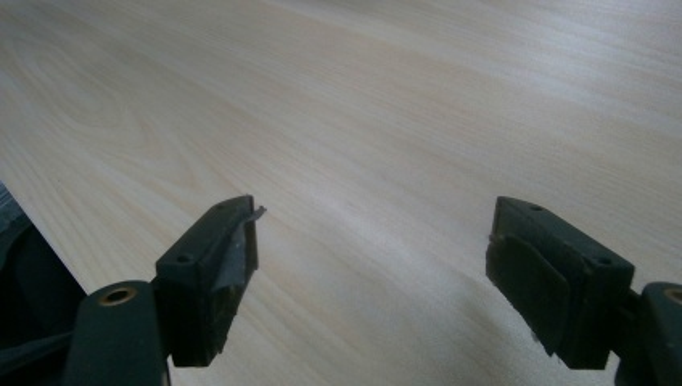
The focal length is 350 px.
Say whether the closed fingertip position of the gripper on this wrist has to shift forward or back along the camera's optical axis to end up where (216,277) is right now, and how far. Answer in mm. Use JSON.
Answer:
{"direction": "back", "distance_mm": 39}

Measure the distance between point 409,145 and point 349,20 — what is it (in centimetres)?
10.6

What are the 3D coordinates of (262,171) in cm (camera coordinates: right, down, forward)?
(-3.7, -1.0, 16.8)

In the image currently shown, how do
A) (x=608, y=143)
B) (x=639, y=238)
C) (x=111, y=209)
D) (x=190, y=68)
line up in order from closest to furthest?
(x=639, y=238) < (x=608, y=143) < (x=111, y=209) < (x=190, y=68)

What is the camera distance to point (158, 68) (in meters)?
0.226

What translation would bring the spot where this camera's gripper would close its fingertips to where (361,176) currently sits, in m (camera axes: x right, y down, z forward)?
(0.000, -0.014, 0.045)

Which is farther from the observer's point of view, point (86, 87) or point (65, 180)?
point (86, 87)

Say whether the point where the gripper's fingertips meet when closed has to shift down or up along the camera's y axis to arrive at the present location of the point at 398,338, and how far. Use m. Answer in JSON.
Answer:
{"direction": "down", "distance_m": 0.044}

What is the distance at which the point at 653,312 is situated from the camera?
54 mm

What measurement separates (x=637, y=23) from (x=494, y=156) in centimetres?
11.2

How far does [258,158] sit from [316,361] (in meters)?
0.097

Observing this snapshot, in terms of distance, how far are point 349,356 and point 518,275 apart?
0.222 ft

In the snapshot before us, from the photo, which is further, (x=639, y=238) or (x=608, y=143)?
(x=608, y=143)

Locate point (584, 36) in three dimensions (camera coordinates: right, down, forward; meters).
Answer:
(0.125, -0.080, 0.178)

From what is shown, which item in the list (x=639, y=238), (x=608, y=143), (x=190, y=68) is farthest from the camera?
(x=190, y=68)

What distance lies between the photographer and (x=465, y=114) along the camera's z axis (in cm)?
16.5

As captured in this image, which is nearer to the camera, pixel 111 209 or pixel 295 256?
pixel 295 256

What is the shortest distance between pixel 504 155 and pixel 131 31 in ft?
0.884

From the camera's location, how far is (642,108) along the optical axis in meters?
0.150

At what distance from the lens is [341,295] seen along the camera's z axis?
13.2 cm

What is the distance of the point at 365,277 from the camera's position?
0.134 meters

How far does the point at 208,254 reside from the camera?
70 millimetres

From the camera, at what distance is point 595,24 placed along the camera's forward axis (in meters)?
0.180

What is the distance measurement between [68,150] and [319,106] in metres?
0.149

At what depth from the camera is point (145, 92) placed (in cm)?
21.5

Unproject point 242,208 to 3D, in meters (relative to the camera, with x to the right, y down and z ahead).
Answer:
(-0.026, 0.004, 0.092)

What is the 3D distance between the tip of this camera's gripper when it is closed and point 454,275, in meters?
0.044
